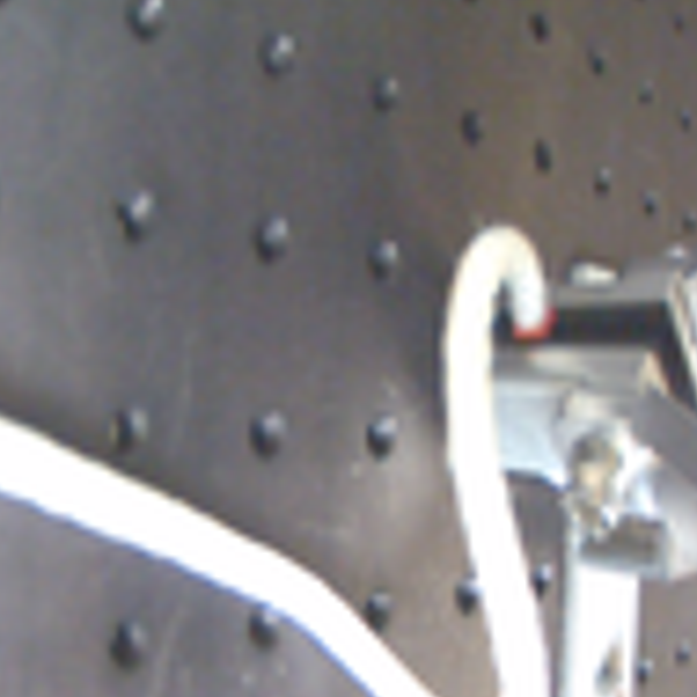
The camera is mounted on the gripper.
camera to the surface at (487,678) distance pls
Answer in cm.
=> The depth is 16.2 centimetres.
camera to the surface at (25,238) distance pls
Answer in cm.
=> The depth is 10.5 centimetres.
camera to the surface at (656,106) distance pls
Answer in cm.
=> The depth is 21.5 centimetres.
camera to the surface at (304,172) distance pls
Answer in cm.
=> The depth is 13.6 centimetres.
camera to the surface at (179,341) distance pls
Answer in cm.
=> The depth is 12.0 centimetres.
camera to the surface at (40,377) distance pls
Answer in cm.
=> The depth is 10.6 centimetres.
